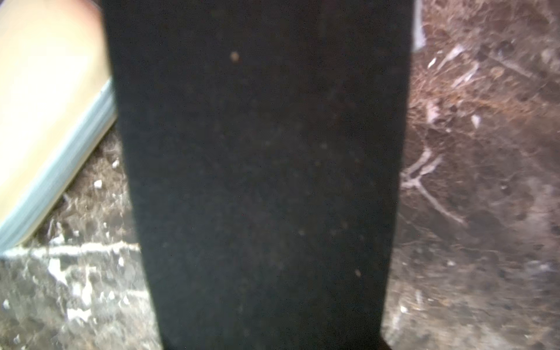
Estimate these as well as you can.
I need the actual distance from point (458, 80) to point (446, 329), not the on-screen one. [mm] Roughly is fine.
Answer: 166mm
What's the depth to point (446, 329), in mm? Roughly is fine.
Answer: 136mm
What distance is point (495, 43) from the camera at, in mm? Roughly is fine.
Answer: 143mm
Guess how far point (466, 264) is from the lens. [mm] Roughly is fine.
Answer: 138mm
Using depth, how far is point (466, 264) from point (126, 241), in mm? Roughly is fine.
Answer: 250mm
Check whether the distance from the camera to point (104, 296) exceeds 110mm. Answer yes or no.
Answer: yes
